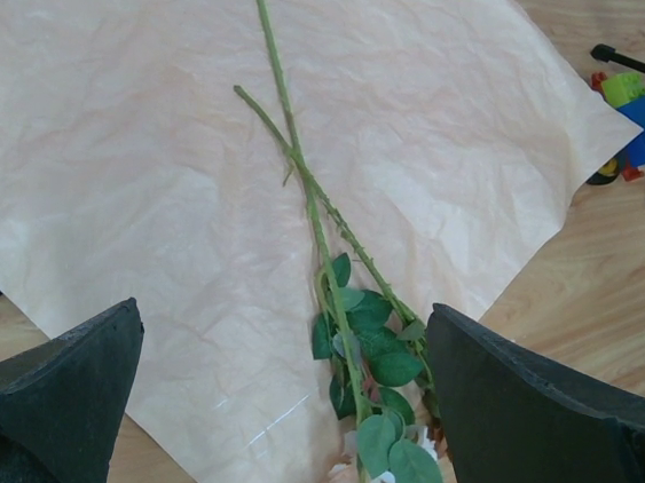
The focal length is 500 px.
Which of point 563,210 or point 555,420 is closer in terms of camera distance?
point 555,420

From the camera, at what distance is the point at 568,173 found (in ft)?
1.690

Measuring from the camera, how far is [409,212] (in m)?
0.432

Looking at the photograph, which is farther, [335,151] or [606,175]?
[606,175]

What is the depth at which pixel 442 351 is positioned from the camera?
0.135 meters

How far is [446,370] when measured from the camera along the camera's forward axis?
0.132 meters

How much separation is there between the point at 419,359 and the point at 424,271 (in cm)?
7.9

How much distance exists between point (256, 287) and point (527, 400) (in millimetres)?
285

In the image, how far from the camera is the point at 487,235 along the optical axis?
1.497 feet

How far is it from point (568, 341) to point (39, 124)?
19.07 inches

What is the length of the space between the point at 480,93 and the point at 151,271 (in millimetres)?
354

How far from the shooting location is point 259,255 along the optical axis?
1.205ft

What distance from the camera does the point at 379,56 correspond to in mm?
456

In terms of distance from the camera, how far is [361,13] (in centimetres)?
45.8

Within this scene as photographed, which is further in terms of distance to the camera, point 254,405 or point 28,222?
point 254,405

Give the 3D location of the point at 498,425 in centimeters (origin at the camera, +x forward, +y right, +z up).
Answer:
(10.1, 3.5, -3.7)

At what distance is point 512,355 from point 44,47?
0.358m

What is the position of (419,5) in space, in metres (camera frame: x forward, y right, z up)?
(0.489, 0.093, 0.229)

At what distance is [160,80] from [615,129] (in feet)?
1.453

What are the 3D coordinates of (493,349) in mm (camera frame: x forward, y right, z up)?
(107, 36, -23)

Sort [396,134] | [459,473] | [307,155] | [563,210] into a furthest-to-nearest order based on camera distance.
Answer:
[563,210] → [396,134] → [307,155] → [459,473]

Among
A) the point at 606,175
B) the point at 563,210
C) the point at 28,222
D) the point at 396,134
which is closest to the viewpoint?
the point at 28,222

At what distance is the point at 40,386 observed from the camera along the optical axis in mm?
82
